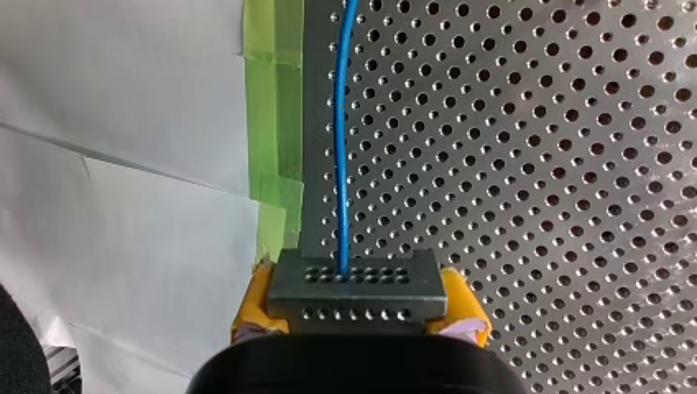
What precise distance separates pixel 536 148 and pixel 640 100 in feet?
0.220

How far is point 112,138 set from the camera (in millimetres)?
481

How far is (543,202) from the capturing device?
1.164ft

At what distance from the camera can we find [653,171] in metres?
0.325

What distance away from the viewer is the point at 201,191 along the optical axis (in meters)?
0.457

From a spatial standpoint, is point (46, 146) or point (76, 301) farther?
point (76, 301)

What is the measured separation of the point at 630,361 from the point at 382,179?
0.762ft

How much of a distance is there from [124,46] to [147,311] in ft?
0.936

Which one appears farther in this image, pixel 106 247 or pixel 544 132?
pixel 106 247

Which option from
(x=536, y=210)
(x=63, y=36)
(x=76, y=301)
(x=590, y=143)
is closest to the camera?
(x=590, y=143)

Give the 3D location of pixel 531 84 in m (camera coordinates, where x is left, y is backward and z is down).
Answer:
(-0.121, -0.331, -0.084)

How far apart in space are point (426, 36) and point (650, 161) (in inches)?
6.66

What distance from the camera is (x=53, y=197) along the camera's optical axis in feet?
1.758

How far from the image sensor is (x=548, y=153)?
0.347 m

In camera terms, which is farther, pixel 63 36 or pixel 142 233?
pixel 142 233

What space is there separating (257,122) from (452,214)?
17.6cm

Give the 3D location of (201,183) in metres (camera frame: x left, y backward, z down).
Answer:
(0.137, -0.454, -0.026)

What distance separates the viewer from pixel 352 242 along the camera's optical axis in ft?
1.377

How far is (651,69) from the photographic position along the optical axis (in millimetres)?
306

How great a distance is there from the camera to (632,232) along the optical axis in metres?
0.342

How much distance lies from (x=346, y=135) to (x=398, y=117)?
0.045 m

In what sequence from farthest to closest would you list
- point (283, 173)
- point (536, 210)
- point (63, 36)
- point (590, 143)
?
point (63, 36) → point (283, 173) → point (536, 210) → point (590, 143)

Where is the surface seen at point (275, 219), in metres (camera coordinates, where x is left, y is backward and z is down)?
(0.067, -0.438, 0.007)
